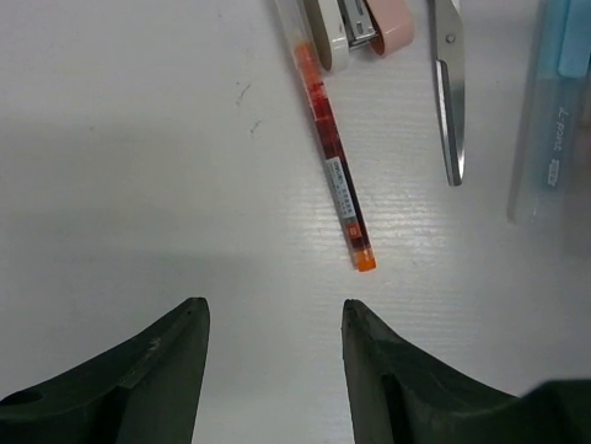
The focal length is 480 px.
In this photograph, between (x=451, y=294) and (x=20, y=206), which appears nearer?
(x=20, y=206)

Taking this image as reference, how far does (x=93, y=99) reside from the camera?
226 mm

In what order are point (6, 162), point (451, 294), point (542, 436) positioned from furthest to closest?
point (451, 294) → point (6, 162) → point (542, 436)

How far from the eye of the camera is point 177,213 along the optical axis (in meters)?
0.232

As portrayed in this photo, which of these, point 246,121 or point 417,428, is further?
point 246,121

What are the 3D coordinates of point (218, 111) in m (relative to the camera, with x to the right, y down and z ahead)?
(-0.037, -0.052, 0.232)

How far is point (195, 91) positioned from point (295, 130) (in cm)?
5.1

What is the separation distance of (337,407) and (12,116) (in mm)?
212

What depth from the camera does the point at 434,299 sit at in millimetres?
247

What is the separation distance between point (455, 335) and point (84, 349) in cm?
18.9

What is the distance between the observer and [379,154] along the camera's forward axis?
0.241m

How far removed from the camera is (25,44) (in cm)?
22.2

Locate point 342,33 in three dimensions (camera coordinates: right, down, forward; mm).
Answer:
(20, -81, 212)

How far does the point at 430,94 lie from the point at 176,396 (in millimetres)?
195

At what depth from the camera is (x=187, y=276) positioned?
9.19 inches

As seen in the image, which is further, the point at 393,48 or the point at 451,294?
the point at 451,294

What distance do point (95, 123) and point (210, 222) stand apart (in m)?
0.070

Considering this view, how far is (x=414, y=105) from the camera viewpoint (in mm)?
242

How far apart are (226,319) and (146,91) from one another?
0.378 ft

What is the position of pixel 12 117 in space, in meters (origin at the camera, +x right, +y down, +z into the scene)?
(-0.131, -0.048, 0.223)

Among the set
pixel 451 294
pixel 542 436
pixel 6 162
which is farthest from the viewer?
pixel 451 294

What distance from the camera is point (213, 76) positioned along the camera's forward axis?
0.232 meters

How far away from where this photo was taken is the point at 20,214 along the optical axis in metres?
0.224
